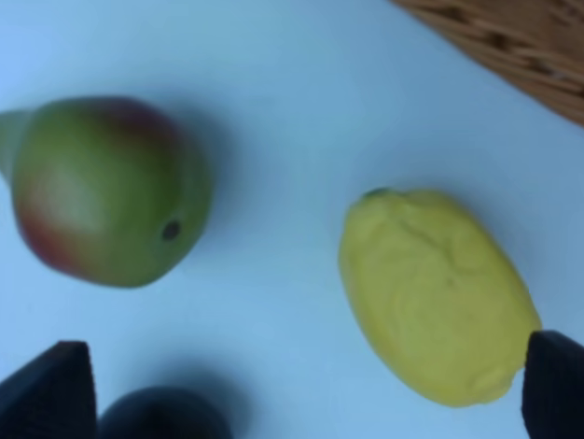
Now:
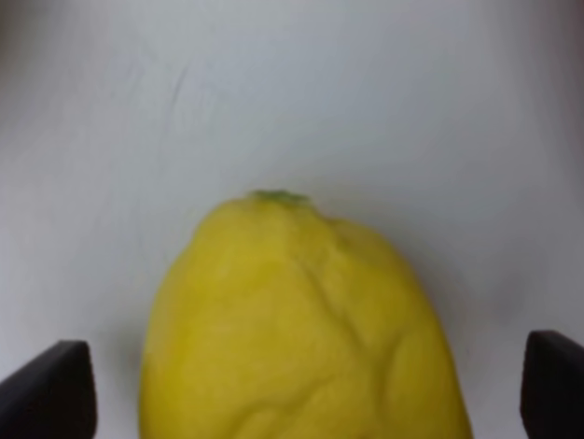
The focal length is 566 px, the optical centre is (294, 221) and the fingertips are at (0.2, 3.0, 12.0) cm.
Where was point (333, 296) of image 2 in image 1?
[414, 226]
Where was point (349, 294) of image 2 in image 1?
[422, 222]
